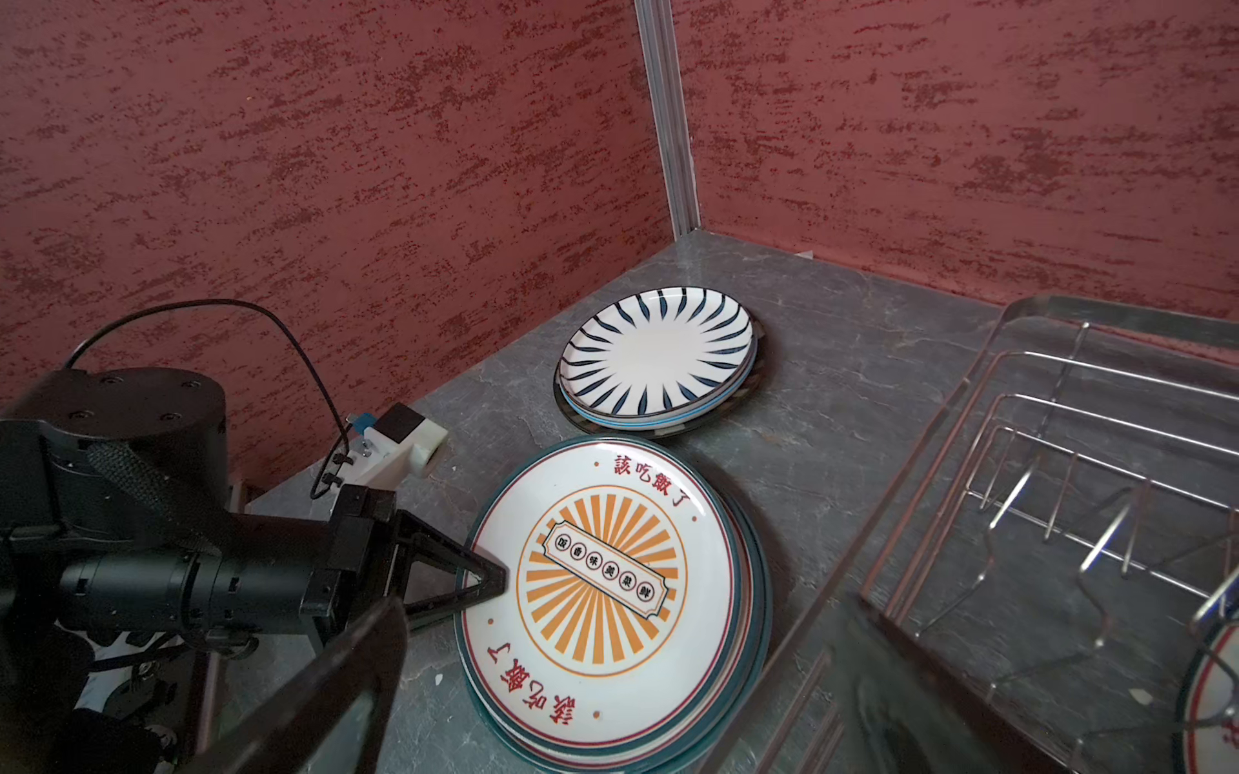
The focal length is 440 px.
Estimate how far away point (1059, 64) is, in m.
0.323
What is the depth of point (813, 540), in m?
0.301
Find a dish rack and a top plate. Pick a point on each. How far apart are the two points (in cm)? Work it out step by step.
Dish rack: pixel (1043, 549), depth ≈ 26.0 cm
Top plate: pixel (655, 353), depth ≈ 45.8 cm
Difference across the image ≈ 24.3 cm
Depth difference = 45.8 - 26.0 = 19.8 cm
Total distance = √(difference across the image² + depth difference²) = √(24.3² + 19.8²) = 31.3 cm
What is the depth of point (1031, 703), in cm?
21.4
